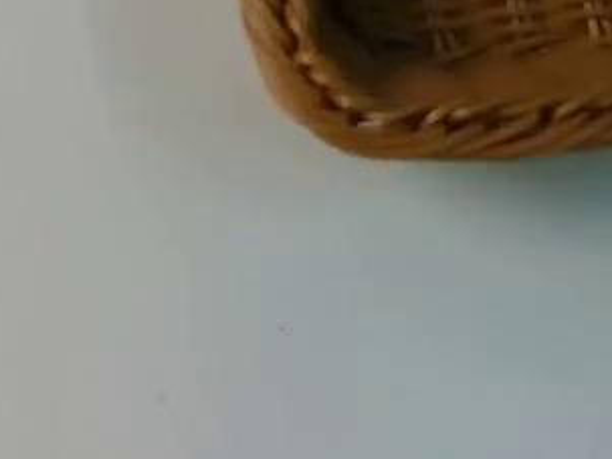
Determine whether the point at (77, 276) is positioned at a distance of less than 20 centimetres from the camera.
no
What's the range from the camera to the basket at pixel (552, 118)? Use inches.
Its depth is about 12.2 inches.
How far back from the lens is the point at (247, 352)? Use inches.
Looks like 13.7 inches.
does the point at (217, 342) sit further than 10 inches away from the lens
yes
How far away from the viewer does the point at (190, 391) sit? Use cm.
Maybe 34.2 centimetres.
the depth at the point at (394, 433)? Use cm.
35.5 centimetres, roughly.
